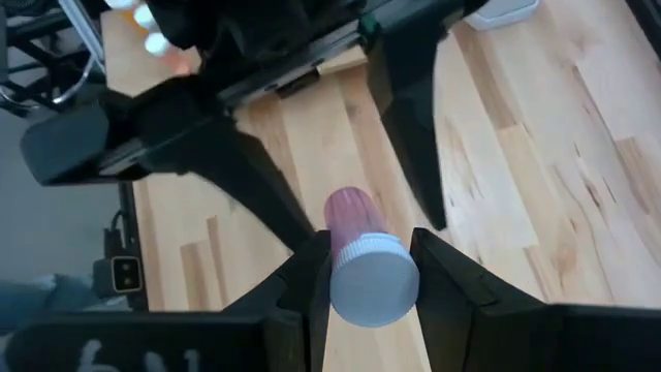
- The point at (410, 167) is how far from the camera? (in millimeters) Just the number.
= 126
- Say the depth of the point at (618, 265). (in millimeters) Just the number.
= 380
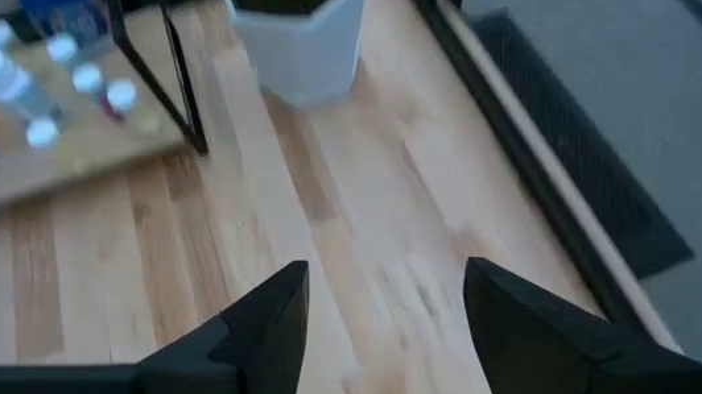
- The point at (3, 199) is how far from the camera? (in millimeters) Just the number.
= 429
- Say the depth of the point at (579, 56). (in millimeters) Just the number.
= 1571
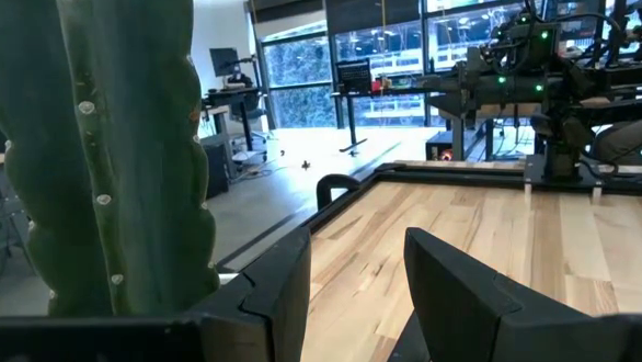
- The point at (286, 26) is how far from the camera? (in millimeters) Just the number.
= 5289
- Say the depth of the point at (496, 4). (in millimeters) Just the number.
= 4122
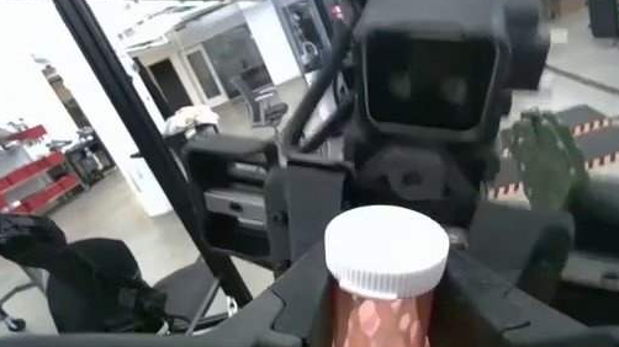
- The point at (395, 294) is how far from the camera? (in millimeters) Just the number.
= 76
- Say the depth of the point at (413, 19). (in millimeters) Just the number.
= 120
